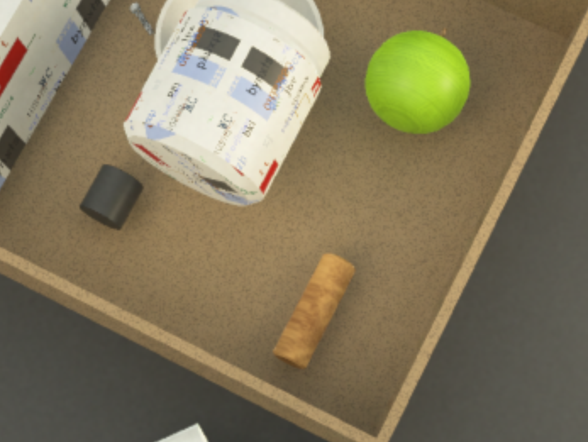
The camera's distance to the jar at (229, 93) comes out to 22 inches.
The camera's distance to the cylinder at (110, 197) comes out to 25 inches.
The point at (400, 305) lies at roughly 26 inches from the camera.
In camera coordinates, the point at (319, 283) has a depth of 25 inches.
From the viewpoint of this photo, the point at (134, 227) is 26 inches away.
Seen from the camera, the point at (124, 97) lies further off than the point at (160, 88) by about 4 inches.
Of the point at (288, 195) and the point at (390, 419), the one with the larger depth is the point at (288, 195).
